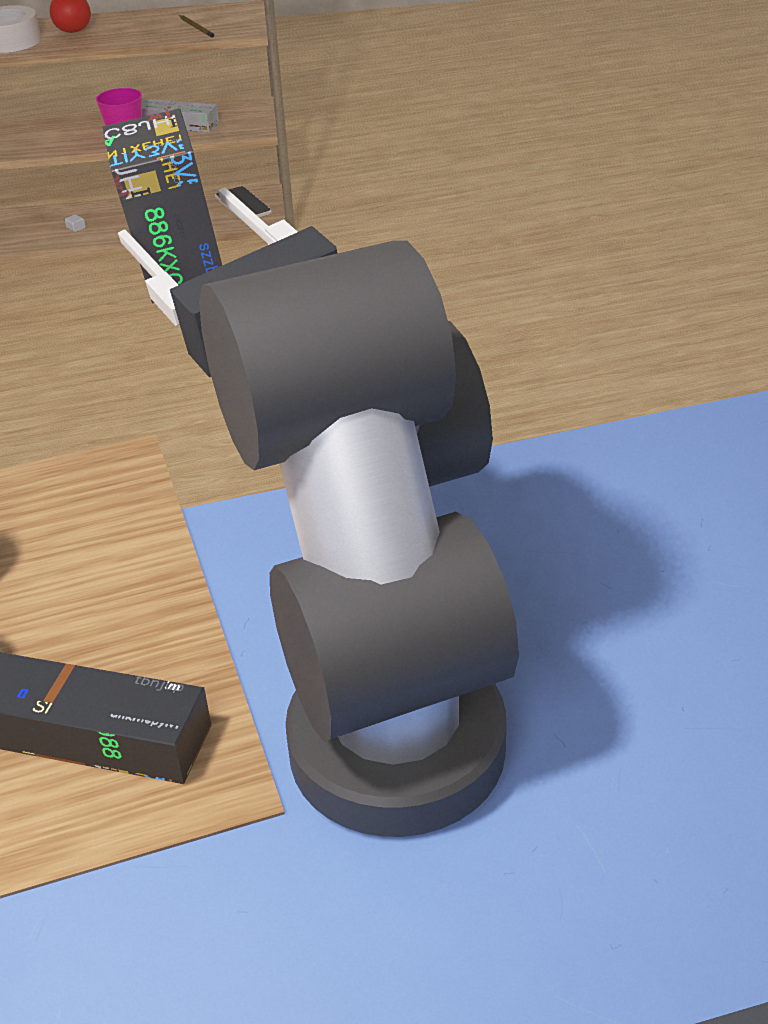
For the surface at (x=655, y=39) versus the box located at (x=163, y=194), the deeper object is the surface at (x=655, y=39).
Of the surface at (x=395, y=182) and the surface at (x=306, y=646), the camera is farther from the surface at (x=395, y=182).
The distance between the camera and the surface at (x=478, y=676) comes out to 69.6 cm.
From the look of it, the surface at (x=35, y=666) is 80.0 cm from the camera.
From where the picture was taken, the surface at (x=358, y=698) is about 66.7 cm away.
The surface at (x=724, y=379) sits 216.1 cm from the camera.
